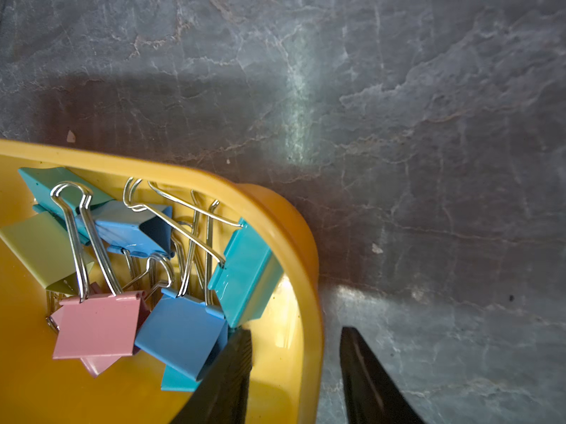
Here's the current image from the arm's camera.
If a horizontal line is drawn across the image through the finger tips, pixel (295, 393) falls below it.
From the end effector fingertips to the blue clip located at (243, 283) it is 36 mm.
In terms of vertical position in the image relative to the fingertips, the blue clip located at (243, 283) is further up.
